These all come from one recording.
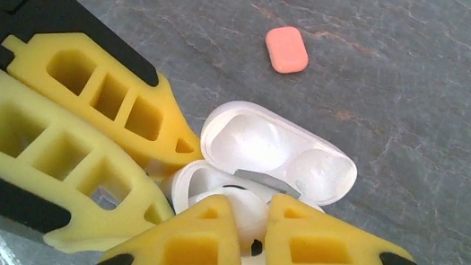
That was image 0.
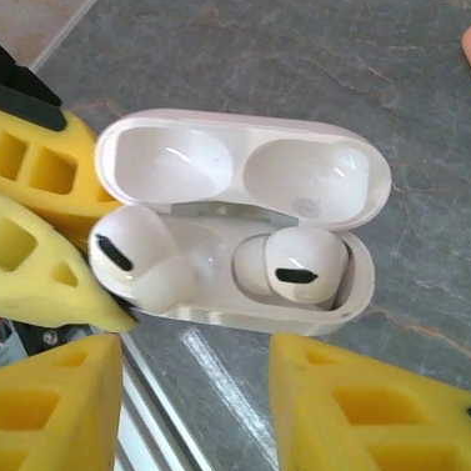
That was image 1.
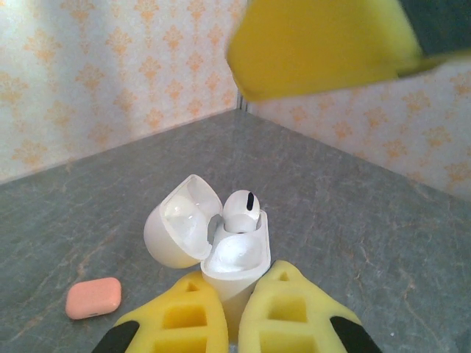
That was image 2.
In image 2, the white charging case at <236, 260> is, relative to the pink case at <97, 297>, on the right.
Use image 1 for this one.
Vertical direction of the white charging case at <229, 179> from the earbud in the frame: up
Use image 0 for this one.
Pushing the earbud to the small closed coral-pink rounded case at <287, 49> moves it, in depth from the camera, farther
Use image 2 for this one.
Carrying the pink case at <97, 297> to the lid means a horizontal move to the right in the frame.
